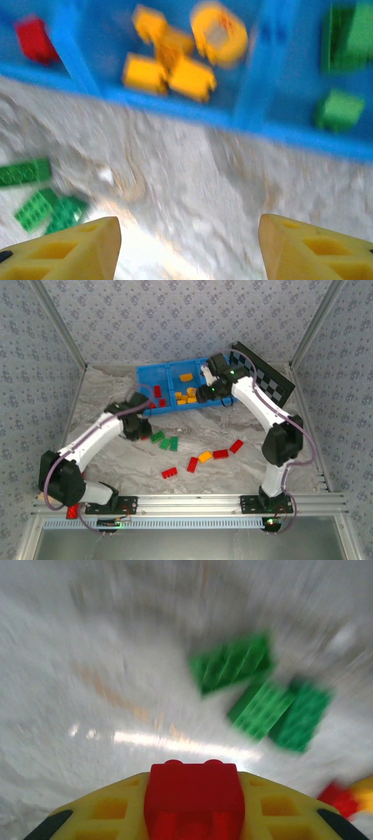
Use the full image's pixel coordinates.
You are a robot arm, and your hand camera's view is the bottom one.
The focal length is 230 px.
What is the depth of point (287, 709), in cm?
19.9
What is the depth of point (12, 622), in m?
0.161
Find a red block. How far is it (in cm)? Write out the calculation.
Pixel: (193, 793)
Endpoints: (144, 799), (244, 799)
Span in the image = 244 - 144 = 100 px
Physical span ≈ 3.0 cm
Depth = focal length · physical span / span in the image = 230 · 3.0 / 100 = 6.9 cm
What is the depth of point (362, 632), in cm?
20.1
